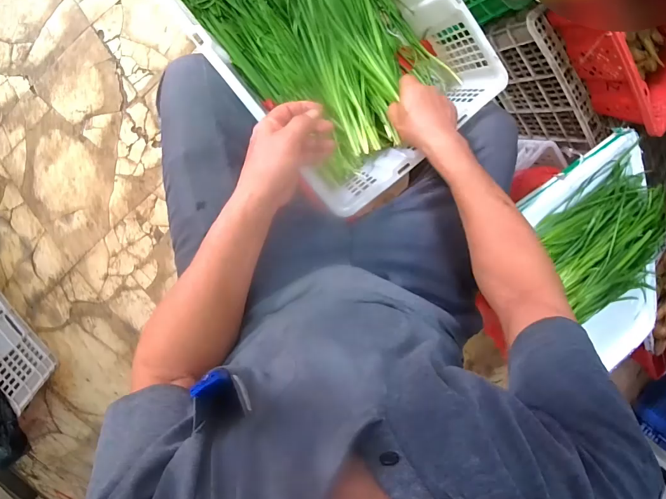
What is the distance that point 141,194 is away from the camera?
958 millimetres

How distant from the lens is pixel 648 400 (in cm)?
161.5

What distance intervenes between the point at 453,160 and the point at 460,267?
166mm

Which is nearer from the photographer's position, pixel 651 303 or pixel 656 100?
pixel 656 100

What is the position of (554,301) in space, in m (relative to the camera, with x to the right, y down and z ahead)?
(0.240, 0.065, 0.373)

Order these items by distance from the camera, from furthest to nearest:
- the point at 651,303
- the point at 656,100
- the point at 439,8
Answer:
the point at 651,303 → the point at 656,100 → the point at 439,8

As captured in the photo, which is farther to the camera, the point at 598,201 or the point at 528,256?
the point at 598,201

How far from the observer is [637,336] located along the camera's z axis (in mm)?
823

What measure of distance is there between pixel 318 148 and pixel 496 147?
0.270m

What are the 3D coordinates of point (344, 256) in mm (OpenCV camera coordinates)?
(14, 8, 489)

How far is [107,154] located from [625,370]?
248.9 centimetres

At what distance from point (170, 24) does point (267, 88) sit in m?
0.561

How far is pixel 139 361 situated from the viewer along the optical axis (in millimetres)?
376

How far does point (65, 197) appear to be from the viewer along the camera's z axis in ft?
3.023

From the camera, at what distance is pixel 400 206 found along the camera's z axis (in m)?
0.535

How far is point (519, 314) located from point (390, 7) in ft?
1.808

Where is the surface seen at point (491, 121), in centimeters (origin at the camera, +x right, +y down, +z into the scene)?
(25.0, -19.3, 55.0)

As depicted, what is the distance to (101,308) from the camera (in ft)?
3.402

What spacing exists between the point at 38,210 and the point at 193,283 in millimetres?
910

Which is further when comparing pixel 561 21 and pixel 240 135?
pixel 561 21

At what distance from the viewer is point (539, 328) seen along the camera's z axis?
0.348 metres

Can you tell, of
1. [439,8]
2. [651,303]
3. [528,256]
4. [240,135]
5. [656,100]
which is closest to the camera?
[528,256]

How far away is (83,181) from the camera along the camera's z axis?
0.917m
